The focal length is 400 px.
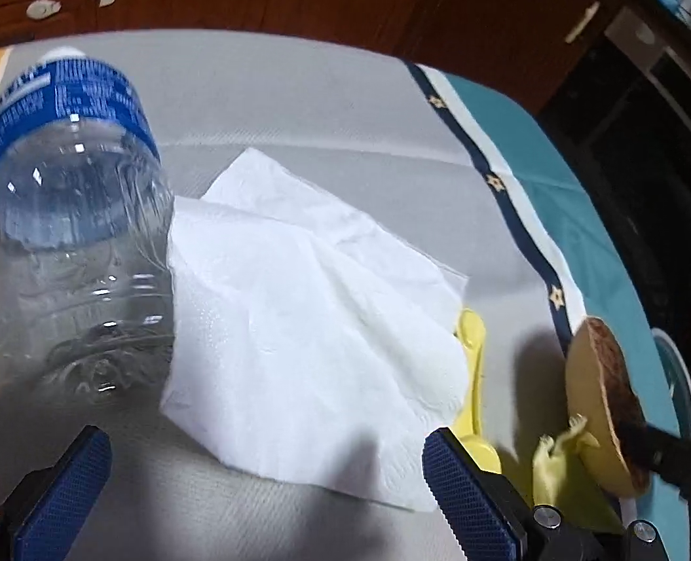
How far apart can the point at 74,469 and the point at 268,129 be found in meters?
0.186

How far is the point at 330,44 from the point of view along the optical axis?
0.947 feet

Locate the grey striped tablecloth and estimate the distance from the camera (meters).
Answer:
[263,88], 0.224 meters

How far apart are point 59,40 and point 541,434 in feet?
1.259

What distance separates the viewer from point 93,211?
85mm

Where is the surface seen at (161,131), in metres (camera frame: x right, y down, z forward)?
(-0.088, -0.077, 0.177)

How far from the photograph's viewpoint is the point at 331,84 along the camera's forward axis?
0.253 m

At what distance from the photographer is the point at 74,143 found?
8.7 centimetres

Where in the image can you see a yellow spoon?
(473, 357)

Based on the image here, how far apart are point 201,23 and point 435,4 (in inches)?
23.72

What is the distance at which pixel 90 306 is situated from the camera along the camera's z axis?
0.268 ft

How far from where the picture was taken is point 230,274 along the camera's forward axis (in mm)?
98

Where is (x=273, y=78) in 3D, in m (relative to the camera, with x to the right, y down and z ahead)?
(-0.040, -0.130, 0.233)

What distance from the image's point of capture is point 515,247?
0.786ft

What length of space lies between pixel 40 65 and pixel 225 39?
0.586 ft

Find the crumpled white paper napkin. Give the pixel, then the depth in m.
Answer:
(309, 317), 0.119 m

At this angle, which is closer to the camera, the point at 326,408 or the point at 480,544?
the point at 480,544

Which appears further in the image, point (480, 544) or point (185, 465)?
point (185, 465)

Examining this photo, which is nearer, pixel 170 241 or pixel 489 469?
pixel 170 241

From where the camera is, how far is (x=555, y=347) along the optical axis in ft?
0.699

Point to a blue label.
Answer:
(72, 92)
